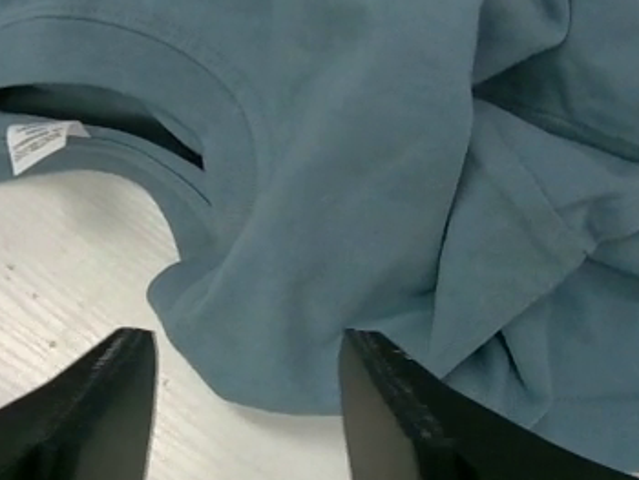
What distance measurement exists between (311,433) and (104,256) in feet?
0.345

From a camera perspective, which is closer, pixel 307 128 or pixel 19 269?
pixel 307 128

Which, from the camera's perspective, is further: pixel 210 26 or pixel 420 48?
pixel 210 26

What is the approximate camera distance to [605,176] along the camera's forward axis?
8.07 inches

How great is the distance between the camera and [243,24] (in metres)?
0.232

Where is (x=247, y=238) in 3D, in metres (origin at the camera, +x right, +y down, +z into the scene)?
(-0.022, -0.001, 0.217)

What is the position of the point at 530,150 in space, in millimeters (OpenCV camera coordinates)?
(58, -25, 206)

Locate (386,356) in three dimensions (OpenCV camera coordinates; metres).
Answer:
(0.011, 0.019, 0.122)

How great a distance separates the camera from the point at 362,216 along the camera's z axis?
205mm

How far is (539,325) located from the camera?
0.238 m

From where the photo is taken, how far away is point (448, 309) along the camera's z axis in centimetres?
21.6

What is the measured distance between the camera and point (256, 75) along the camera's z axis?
23.7 centimetres

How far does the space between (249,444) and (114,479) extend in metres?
0.167

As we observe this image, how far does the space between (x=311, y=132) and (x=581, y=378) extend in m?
0.132

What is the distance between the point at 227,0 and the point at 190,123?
0.043 metres

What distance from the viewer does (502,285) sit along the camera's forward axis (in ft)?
0.697

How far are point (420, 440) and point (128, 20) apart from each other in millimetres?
191

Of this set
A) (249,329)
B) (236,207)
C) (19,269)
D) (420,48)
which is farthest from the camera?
(19,269)

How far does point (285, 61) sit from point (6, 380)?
0.173 metres

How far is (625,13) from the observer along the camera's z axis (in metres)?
0.204

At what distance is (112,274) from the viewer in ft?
0.910

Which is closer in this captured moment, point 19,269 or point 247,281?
point 247,281

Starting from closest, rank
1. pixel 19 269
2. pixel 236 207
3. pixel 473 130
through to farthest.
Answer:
1. pixel 473 130
2. pixel 236 207
3. pixel 19 269
